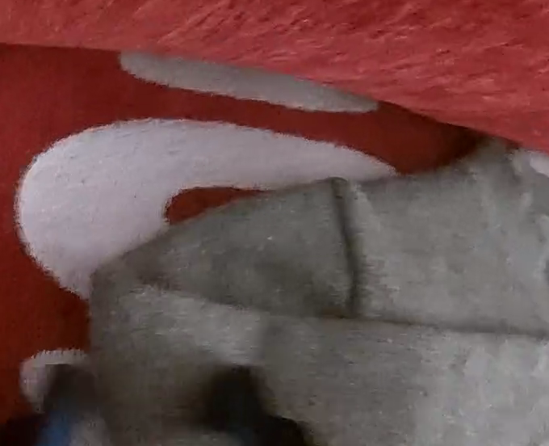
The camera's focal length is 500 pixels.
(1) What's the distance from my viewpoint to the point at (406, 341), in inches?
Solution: 5.7 inches.
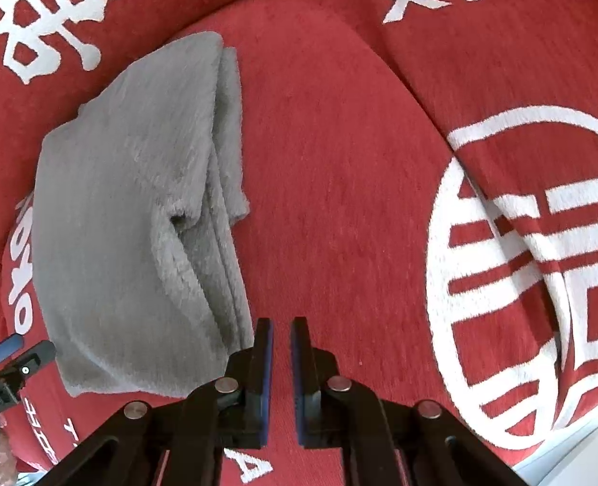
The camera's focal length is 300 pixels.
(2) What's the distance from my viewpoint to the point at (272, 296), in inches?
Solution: 6.4 inches.
